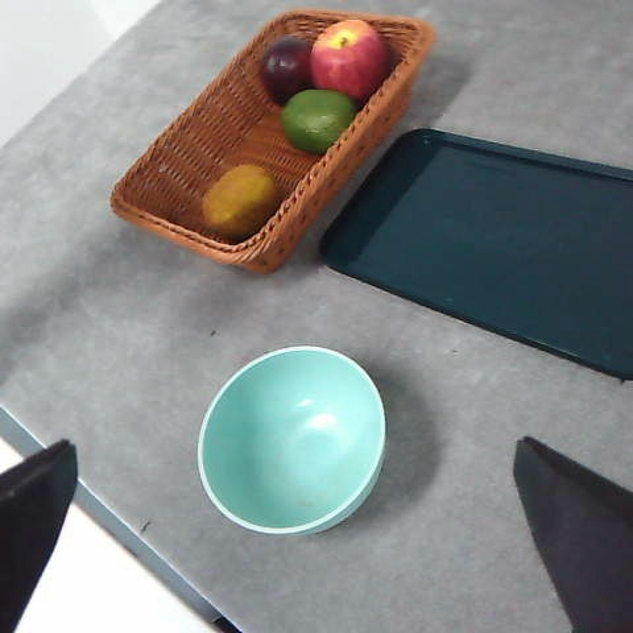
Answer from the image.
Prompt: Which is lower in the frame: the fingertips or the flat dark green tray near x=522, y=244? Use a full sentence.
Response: In the frame, the fingertips appear lower than the flat dark green tray near x=522, y=244.

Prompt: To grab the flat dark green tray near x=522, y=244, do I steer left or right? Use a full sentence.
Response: In the photo, the flat dark green tray near x=522, y=244 is found to the right of the gripper.

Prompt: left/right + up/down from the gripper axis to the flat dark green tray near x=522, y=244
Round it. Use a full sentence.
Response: The in-plane displacement from the gripper axis to the flat dark green tray near x=522, y=244 amounts to 17 cm to the right and 4 cm down.

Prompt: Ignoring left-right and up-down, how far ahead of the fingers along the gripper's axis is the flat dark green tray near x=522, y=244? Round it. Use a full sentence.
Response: The approach-axis offset between the TCP and the flat dark green tray near x=522, y=244 is 32 cm.

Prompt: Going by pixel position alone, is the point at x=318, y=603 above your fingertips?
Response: No.

